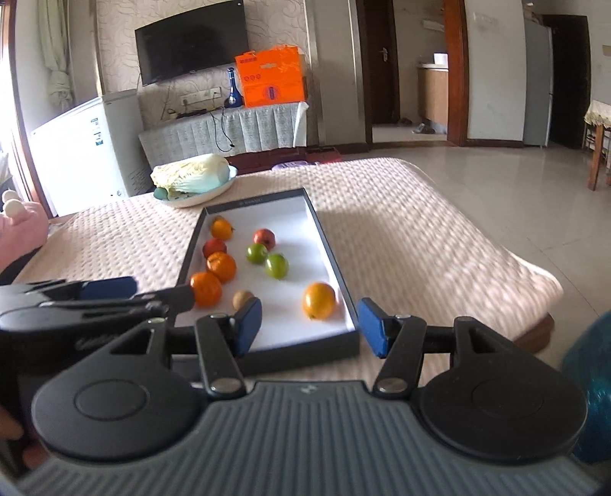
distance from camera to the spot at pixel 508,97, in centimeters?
208.9 cm.
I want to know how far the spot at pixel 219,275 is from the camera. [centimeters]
32.5 cm.
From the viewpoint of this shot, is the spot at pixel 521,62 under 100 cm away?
No.
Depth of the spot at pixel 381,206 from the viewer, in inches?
18.7 in.
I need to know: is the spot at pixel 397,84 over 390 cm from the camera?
No.
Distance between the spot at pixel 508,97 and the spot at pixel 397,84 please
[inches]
55.7 in.
